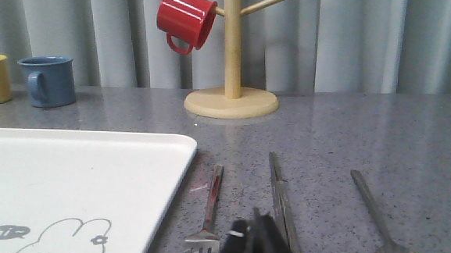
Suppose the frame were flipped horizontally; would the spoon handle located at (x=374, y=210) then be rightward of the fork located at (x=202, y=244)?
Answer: No.
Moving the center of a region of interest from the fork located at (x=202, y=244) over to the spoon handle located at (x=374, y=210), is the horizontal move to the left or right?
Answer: Right.
